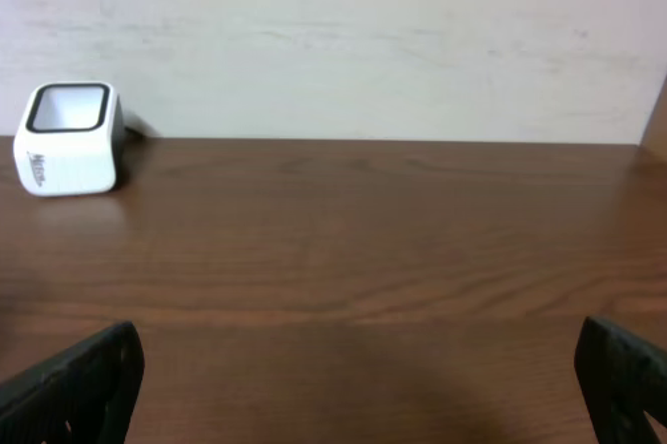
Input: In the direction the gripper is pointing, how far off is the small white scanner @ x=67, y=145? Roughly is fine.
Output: 0.33m
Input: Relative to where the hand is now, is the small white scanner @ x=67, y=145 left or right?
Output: left
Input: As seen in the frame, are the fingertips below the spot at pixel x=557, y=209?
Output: yes
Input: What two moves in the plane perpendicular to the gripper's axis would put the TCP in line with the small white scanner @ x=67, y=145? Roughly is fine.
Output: 0.28m left, then 0.05m down
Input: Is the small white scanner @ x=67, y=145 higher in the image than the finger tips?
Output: yes
